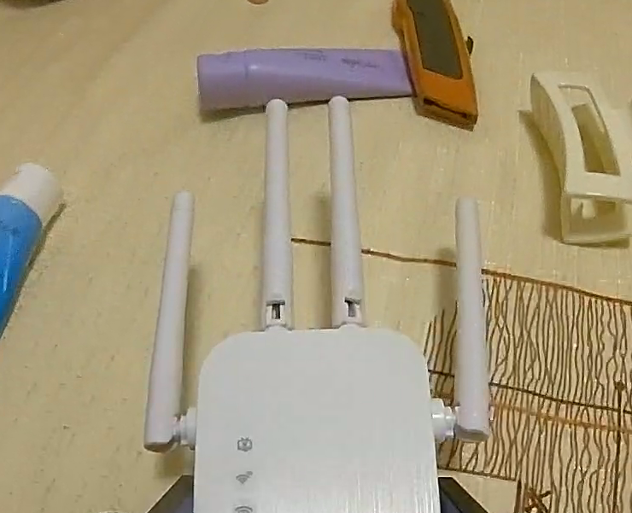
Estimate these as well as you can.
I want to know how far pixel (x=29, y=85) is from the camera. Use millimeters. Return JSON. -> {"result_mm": 372}
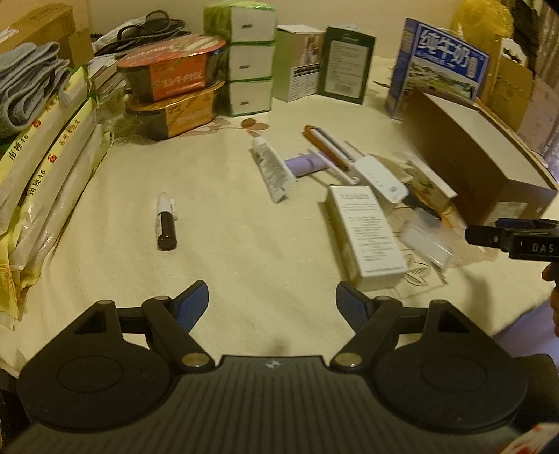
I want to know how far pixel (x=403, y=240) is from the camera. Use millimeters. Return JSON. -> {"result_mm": 326}
